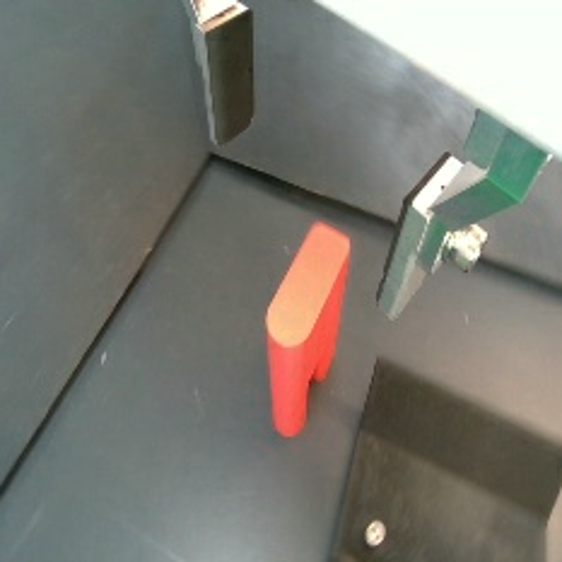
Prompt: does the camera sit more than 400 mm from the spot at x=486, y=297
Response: no

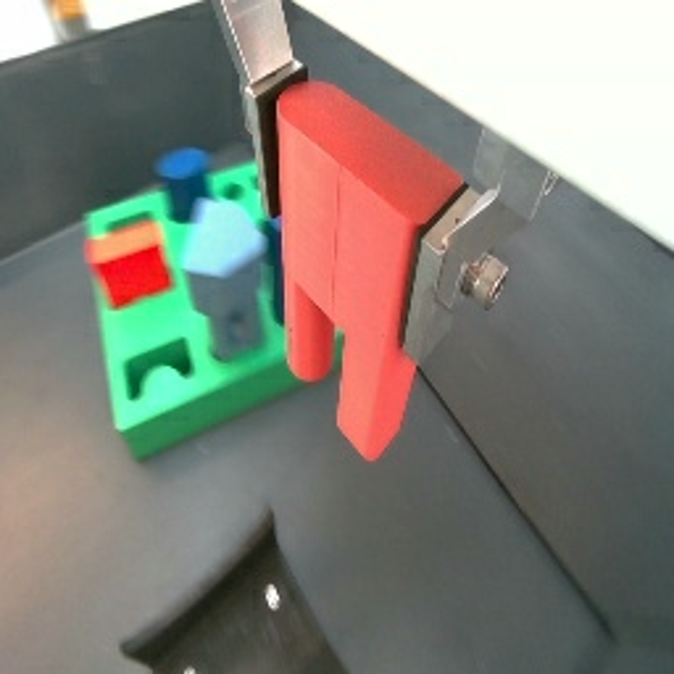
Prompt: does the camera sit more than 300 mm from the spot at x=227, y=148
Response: yes

